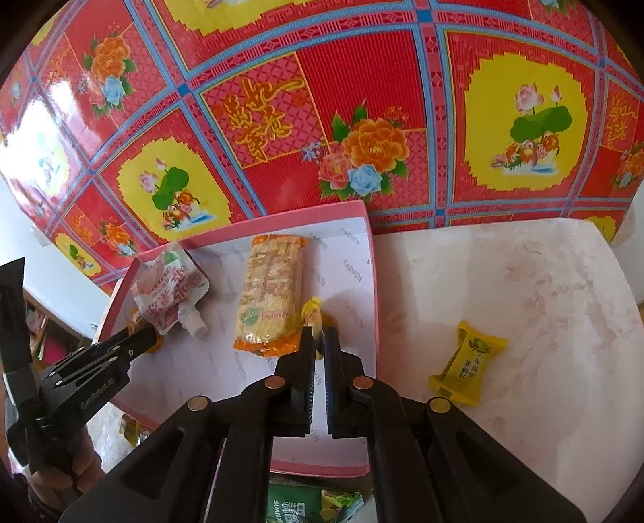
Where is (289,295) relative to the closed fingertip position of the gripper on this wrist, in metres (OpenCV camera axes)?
(-0.022, -0.020, 0.025)

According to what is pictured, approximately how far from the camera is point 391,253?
17.8 cm

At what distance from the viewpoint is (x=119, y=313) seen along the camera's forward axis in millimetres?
209

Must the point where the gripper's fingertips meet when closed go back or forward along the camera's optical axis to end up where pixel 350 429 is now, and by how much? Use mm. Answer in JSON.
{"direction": "back", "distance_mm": 66}

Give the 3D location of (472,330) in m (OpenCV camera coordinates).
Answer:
(0.083, 0.034, 0.116)

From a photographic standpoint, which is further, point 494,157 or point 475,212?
point 475,212

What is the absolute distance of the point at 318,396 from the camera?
0.423 ft

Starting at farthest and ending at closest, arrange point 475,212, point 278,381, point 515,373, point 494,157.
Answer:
1. point 475,212
2. point 494,157
3. point 515,373
4. point 278,381

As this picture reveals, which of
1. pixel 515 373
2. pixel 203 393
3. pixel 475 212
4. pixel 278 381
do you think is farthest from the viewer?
pixel 475 212

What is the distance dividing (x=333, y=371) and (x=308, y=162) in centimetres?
12.9

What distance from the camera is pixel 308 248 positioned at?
0.649ft

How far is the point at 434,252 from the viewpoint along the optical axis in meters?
0.166

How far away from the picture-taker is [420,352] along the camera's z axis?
0.425 feet

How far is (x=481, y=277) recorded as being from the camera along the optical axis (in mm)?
142

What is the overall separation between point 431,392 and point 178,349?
19.1 cm

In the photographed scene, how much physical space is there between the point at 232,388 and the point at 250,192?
14.2 cm

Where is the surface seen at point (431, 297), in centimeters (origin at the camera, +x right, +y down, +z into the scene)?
(7.0, 1.8, 14.8)

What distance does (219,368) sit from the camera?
15.6cm

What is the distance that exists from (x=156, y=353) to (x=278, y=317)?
0.457ft

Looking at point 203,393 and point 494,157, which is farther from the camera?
point 203,393

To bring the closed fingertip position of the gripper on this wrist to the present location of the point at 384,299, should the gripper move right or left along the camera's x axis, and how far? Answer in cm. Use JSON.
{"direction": "right", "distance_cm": 4.0}

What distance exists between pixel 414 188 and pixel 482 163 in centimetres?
5.5

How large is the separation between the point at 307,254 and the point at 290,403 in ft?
0.443

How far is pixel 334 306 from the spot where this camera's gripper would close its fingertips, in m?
0.035

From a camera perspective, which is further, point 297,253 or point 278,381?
point 297,253

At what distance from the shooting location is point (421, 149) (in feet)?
0.445

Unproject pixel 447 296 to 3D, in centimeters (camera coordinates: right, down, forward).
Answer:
(8.0, 1.7, 14.4)
